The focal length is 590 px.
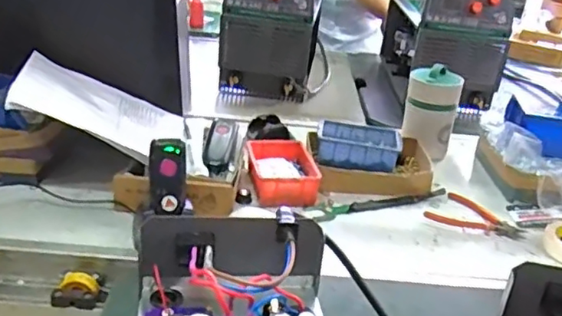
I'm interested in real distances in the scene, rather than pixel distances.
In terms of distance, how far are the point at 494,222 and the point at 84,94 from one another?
66.3 centimetres

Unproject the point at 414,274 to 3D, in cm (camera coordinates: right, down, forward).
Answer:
(17.7, 15.4, 78.3)

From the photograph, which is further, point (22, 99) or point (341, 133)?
point (341, 133)

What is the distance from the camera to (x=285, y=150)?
3.389 ft

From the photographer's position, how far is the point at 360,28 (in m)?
1.976

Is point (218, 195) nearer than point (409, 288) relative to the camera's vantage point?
No

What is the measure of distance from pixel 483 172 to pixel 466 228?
267mm

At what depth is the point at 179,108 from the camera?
1.048 meters

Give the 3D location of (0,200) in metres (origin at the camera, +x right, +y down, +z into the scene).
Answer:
(-0.408, 0.062, 0.866)

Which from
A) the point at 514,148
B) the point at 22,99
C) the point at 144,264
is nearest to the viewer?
the point at 144,264

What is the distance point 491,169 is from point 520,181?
80 mm

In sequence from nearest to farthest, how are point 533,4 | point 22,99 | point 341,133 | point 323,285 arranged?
point 323,285 → point 22,99 → point 341,133 → point 533,4

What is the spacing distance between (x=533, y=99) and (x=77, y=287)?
1.247m

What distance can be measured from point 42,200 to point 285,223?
0.520 meters

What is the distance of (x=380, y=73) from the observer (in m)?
1.628

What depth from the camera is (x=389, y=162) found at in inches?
39.38

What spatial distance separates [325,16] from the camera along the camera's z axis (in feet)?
6.390

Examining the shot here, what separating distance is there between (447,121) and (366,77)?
0.543 metres

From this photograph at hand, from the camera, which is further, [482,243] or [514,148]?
[514,148]

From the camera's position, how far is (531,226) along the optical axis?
90.9 centimetres

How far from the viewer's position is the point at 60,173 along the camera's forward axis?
0.947 m

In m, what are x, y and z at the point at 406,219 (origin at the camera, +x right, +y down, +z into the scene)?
(0.193, 0.095, 0.911)

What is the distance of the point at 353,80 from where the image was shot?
1556mm
